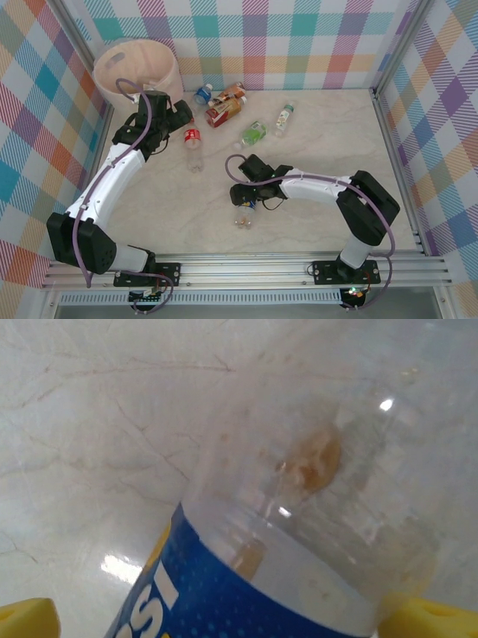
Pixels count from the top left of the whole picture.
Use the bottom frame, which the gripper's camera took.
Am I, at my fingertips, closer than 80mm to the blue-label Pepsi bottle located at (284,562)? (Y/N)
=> Y
